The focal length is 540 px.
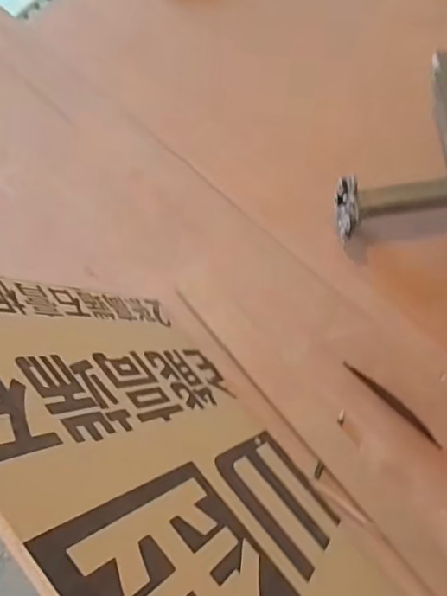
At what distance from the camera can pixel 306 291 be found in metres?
0.74

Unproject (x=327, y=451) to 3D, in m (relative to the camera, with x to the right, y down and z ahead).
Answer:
(0.130, 0.192, 0.650)

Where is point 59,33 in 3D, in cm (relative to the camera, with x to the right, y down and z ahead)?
(-25.2, -40.1, 91.0)

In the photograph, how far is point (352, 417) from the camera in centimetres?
66.7

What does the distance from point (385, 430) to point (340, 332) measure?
14.1 centimetres

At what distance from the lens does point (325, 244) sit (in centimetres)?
75.6

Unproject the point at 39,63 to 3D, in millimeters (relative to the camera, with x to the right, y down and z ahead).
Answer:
(-280, -351, 893)

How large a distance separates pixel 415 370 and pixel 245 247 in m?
0.28

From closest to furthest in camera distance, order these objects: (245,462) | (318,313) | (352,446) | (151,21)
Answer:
(245,462)
(352,446)
(318,313)
(151,21)

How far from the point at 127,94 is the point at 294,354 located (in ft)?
1.53

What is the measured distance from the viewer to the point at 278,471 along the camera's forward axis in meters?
0.60

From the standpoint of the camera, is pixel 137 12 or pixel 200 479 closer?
pixel 200 479

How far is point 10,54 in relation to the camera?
2.955 ft

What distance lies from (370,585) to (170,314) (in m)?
0.41

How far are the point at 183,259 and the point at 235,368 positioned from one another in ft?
0.55

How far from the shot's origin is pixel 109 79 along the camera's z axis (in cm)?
87.3

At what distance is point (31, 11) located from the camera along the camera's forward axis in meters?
0.94

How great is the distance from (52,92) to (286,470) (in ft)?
2.15

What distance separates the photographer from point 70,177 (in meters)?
0.82

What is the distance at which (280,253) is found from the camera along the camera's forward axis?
76.0cm

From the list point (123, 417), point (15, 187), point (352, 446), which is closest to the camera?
point (123, 417)

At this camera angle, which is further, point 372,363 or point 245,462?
point 372,363

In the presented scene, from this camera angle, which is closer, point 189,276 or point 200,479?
point 200,479
